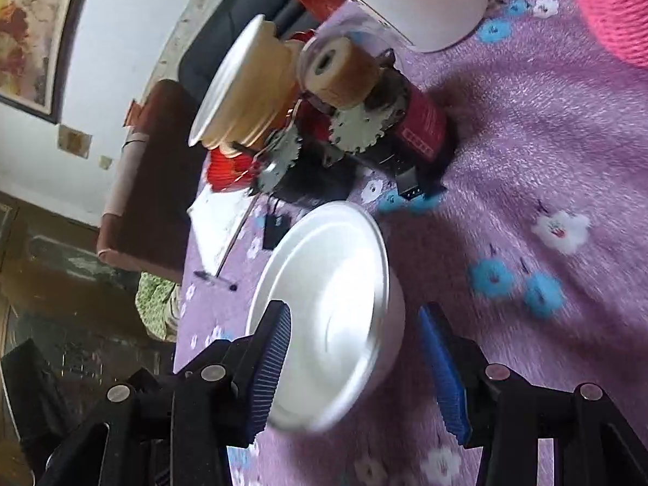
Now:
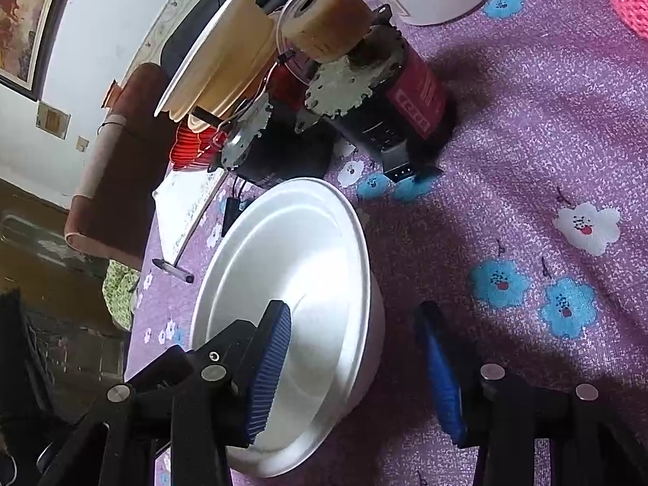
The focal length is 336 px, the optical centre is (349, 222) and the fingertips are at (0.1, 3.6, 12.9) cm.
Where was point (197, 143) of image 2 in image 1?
[230, 166]
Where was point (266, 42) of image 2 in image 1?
[286, 72]
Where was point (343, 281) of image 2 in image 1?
[368, 281]
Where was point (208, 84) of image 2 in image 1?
[238, 119]
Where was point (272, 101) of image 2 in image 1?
[301, 134]
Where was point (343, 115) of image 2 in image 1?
[362, 151]
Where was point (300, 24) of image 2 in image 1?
[321, 82]
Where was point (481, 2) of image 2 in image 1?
[475, 27]
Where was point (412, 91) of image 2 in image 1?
[416, 126]
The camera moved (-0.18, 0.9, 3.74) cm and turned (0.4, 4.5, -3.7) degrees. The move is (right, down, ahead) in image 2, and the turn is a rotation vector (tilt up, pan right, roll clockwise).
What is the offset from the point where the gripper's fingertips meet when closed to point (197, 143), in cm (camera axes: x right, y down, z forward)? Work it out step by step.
Match in image 1: (230, 166)
Lens distortion: too large to triangulate
Estimated depth: about 30.2 cm
Right of the camera: about -15.1 cm
Down from the camera: about -7.8 cm
Offset = (right, down, depth) - fingertips = (-15.1, -7.8, 30.2) - (0.1, 3.6, 12.9) = (-15.2, -11.4, 17.3) cm
Between the fingers? no
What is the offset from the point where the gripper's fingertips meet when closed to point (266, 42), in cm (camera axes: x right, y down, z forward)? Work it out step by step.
Match in image 1: (286, 72)
Lens distortion: too large to triangulate
Estimated depth: about 23.3 cm
Right of the camera: about -6.6 cm
Down from the camera: about -14.3 cm
Offset = (right, down, depth) - fingertips = (-6.6, -14.3, 23.3) - (0.1, 3.6, 12.9) = (-6.7, -17.9, 10.4) cm
Between the fingers? no
